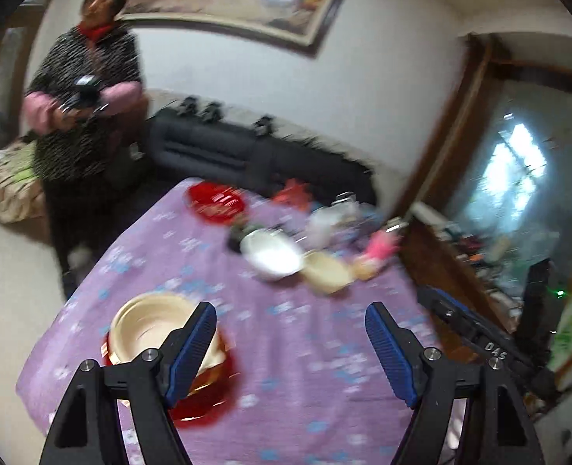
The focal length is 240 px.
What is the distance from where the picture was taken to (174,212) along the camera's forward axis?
25.36 inches

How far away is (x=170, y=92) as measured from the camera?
4.919 ft

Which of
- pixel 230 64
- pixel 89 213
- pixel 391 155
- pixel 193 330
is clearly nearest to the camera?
pixel 193 330

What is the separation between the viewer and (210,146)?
1.50 metres

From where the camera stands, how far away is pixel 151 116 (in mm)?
1569

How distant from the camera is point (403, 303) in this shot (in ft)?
2.19

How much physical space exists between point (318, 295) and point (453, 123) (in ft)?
5.68

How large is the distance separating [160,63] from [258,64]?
80.3 centimetres

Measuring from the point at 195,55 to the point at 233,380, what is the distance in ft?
6.55

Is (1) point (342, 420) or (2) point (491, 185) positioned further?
(2) point (491, 185)

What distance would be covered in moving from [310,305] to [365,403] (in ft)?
0.85

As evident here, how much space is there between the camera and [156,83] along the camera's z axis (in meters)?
1.45

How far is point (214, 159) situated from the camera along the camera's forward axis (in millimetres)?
1532

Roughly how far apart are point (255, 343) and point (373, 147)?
1848mm

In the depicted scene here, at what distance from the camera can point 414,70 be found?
4.717 ft

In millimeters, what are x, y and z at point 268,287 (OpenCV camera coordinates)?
(-41, 128, 546)

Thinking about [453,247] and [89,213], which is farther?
[453,247]

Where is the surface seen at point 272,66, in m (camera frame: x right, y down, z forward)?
(-0.110, -1.229, 1.473)

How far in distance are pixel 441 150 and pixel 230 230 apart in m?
1.68

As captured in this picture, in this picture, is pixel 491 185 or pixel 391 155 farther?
pixel 391 155

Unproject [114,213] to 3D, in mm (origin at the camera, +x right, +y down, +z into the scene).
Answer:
(-958, -116, 1094)

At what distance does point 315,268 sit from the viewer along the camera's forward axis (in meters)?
0.65

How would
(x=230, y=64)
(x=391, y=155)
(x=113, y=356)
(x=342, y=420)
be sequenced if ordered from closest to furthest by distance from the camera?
(x=113, y=356), (x=342, y=420), (x=230, y=64), (x=391, y=155)
